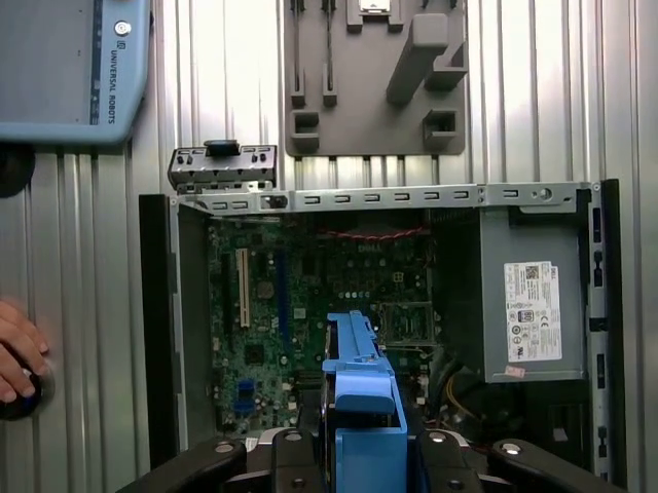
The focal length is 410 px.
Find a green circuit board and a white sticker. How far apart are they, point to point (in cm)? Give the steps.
Green circuit board: at (282, 274), depth ≈ 45.3 cm
White sticker: at (531, 281), depth ≈ 31.6 cm
Offset in the image plane ≈ 21.0 cm
Depth offset = 45.3 - 31.6 = 13.7 cm
Straight-line distance = √(offset in the image plane² + depth offset²) = √(21.0² + 13.7²) = 25.1 cm
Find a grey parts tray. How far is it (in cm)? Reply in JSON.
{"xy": [375, 81], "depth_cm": 46.4}
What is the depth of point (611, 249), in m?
0.303
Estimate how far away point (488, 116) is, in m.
0.473
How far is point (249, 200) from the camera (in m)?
0.299
